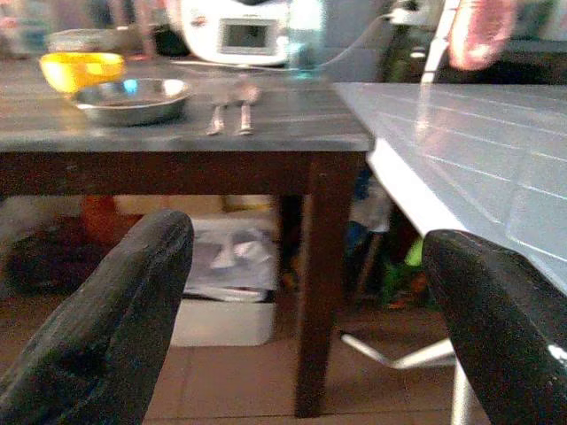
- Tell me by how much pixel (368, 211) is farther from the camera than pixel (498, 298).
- roughly 0.749 metres
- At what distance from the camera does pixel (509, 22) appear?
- roughly 0.668 metres
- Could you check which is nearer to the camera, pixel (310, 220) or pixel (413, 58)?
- pixel (310, 220)
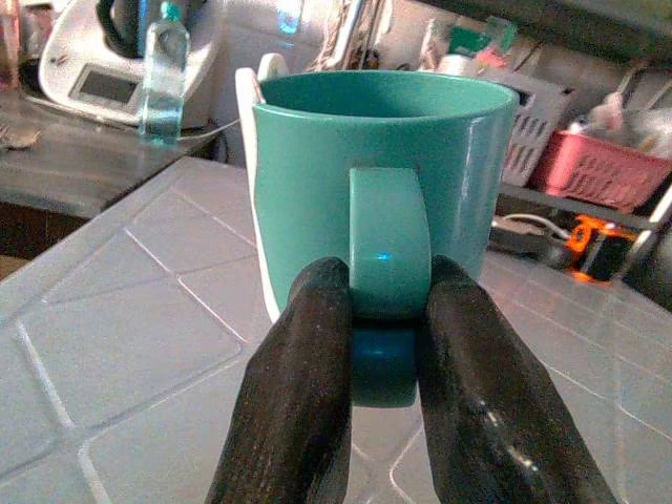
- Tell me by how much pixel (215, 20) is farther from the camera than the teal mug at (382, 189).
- roughly 0.772 metres
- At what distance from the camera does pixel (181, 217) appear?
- roughly 0.461 metres
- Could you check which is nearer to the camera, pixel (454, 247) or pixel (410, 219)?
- pixel (410, 219)
